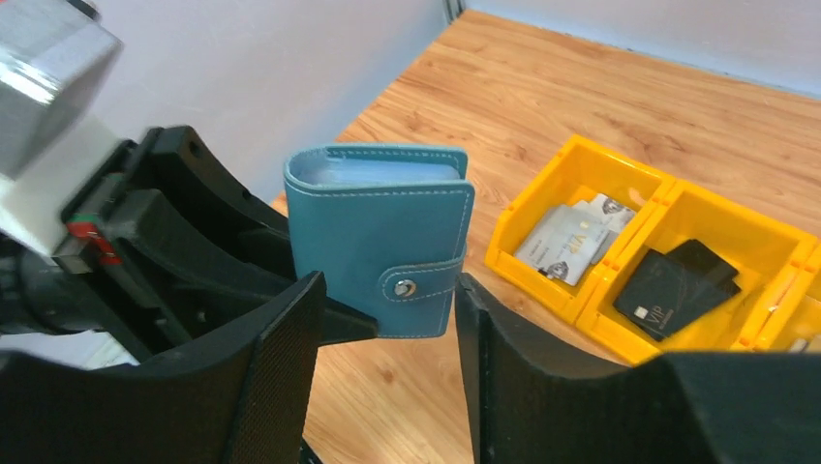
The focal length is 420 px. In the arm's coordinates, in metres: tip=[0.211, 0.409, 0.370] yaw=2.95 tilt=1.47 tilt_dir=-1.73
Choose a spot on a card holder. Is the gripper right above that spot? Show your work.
Card holder: pixel (380, 195)
Where the gripper would land: (496, 429)
Offset right in the image ≈ 0.001 m
Offset up in the image ≈ 0.028 m
Image right, in the arm's axes = (cos(yaw), sin(yaw)) = (cos(2.95), sin(2.95)) = (-0.982, 0.190)
Image up, in the arm's axes = (-sin(yaw), cos(yaw)) = (-0.190, -0.982)
Move = offset right * image right + offset up * image up = 0.001 * (-0.982, 0.190) + 0.028 * (-0.190, -0.982) = (-0.006, -0.027) m
Goal = tip + move = (0.211, 0.409) + (-0.006, -0.027) = (0.205, 0.382) m
Distance to move = sqrt((-0.006)^2 + (-0.027)^2) = 0.028 m
Lined up (within 0.02 m)? 0.028 >= 0.02, so no
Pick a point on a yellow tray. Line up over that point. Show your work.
Yellow tray: pixel (589, 169)
Where the gripper would land: (496, 429)
Offset right in the image ≈ 0.147 m
Offset up in the image ≈ 0.273 m
Image right, in the arm's axes = (cos(yaw), sin(yaw)) = (cos(2.95), sin(2.95)) = (-0.982, 0.190)
Image up, in the arm's axes = (-sin(yaw), cos(yaw)) = (-0.190, -0.982)
Move = offset right * image right + offset up * image up = 0.147 * (-0.982, 0.190) + 0.273 * (-0.190, -0.982) = (-0.196, -0.240) m
Goal = tip + move = (0.211, 0.409) + (-0.196, -0.240) = (0.015, 0.169) m
Distance to move = sqrt((-0.196)^2 + (-0.240)^2) = 0.310 m
Lined up to begin with (within 0.02 m)? 0.310 >= 0.02, so no
